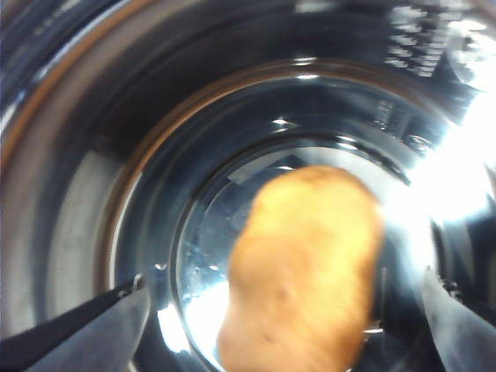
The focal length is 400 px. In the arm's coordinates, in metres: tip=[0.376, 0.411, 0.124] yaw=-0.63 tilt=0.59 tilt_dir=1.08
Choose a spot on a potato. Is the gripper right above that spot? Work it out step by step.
Potato: pixel (299, 282)
Where the gripper would land: (288, 287)
Gap right in the picture ≈ 0.004 m
Gap up in the picture ≈ 0.002 m
Picture right, in the arm's axes = (cos(yaw), sin(yaw)) = (cos(-0.63), sin(-0.63)) = (0.808, -0.589)
Picture up, in the arm's axes = (-sin(yaw), cos(yaw)) = (0.589, 0.808)
Move = gap right × picture right + gap up × picture up = 0.004 × (0.808, -0.589) + 0.002 × (0.589, 0.808) = (0.004, -0.001) m
Goal = tip + move = (0.376, 0.411) + (0.004, -0.001) = (0.380, 0.410) m
Length of the move = √(0.004² + (-0.001)²) = 0.004 m
Lined up (within 0.02 m)? 0.004 < 0.02, so yes
